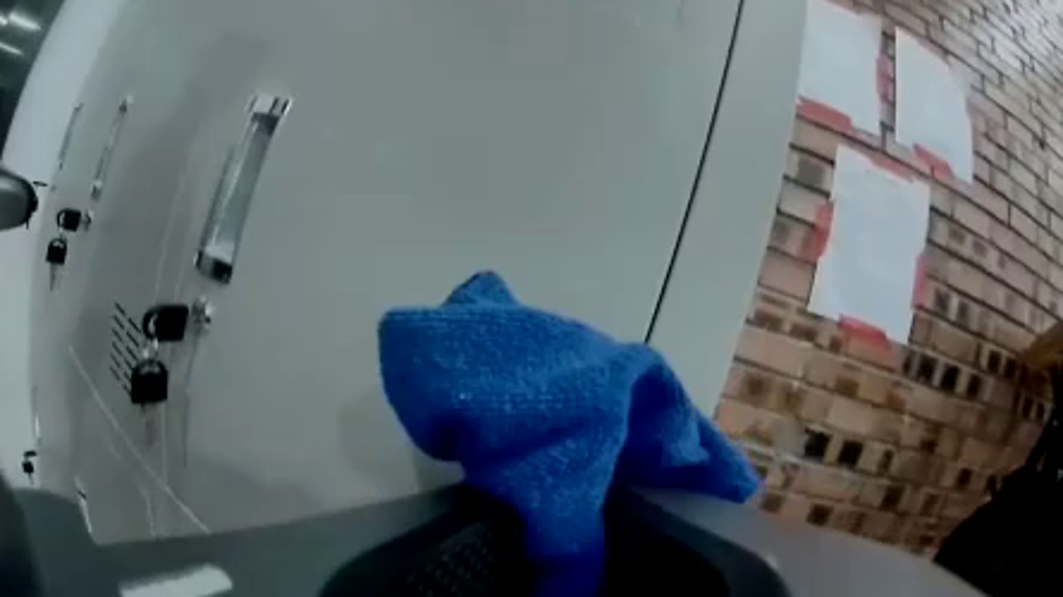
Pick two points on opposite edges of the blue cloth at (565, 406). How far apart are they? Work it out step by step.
Actual size ~ 4.8 cm
Opposite edges: (483, 491), (627, 344)
Size in the image = sqrt((627 - 483)**2 + (491 - 344)**2) = 206 px
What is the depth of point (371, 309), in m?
0.134
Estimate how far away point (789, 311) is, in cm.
51.7
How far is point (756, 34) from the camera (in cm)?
12.2
